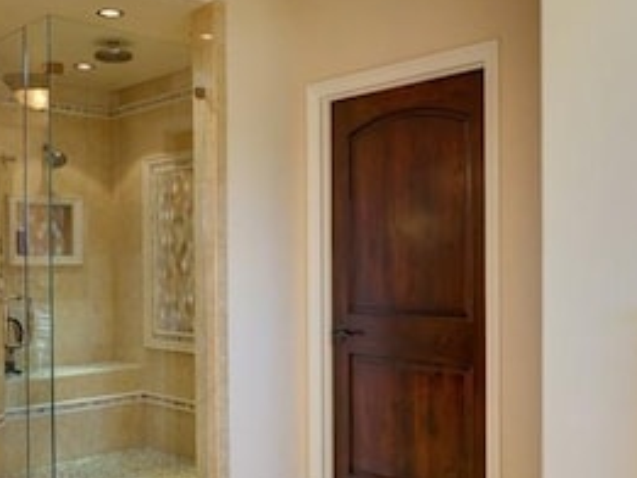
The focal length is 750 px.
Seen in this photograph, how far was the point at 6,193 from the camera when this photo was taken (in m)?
3.71

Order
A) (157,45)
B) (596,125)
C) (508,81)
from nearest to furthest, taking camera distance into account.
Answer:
1. (596,125)
2. (508,81)
3. (157,45)

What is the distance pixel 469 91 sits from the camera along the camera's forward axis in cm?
326

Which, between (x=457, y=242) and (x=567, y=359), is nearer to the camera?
(x=567, y=359)

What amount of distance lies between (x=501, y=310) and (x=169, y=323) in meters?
1.91

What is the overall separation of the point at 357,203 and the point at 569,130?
159 centimetres

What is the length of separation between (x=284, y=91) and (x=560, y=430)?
2.27 meters

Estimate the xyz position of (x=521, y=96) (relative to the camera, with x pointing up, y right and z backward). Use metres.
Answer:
(0.56, 0.80, -3.06)

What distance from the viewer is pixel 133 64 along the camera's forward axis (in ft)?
13.5

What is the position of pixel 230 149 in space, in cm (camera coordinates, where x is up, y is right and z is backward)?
(42, -43, -358)

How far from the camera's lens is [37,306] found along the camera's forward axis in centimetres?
379

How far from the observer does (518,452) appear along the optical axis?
3.05m

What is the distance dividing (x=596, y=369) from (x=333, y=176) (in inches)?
75.6

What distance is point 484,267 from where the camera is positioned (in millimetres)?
3186

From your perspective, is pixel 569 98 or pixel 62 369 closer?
pixel 569 98

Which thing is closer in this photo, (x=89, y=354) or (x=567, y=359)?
(x=567, y=359)

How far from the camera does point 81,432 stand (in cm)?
422

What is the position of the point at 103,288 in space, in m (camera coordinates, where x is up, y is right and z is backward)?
(-0.30, -1.29, -4.37)

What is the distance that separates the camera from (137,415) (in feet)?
14.2

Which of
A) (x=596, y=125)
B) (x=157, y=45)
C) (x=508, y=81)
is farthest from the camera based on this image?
(x=157, y=45)

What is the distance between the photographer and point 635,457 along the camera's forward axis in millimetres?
2058

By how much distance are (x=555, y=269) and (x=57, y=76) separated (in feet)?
9.05

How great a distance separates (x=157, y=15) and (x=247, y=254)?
1239 mm
